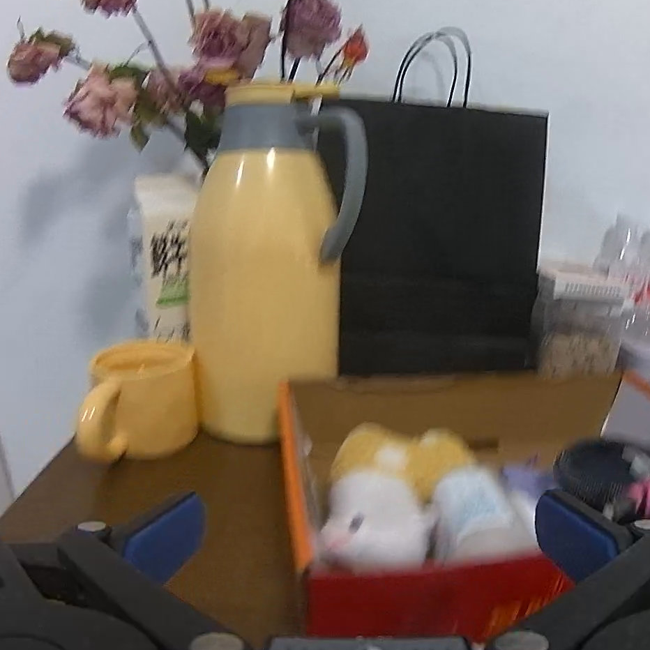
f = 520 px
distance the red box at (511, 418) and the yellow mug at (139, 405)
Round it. Estimated: 32cm.
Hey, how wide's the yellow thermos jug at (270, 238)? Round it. It's about 13cm across.
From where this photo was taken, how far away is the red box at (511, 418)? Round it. Close to 46cm.
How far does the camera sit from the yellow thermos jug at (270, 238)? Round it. I'd say 40cm.
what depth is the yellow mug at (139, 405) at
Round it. Somewhere near 39cm.
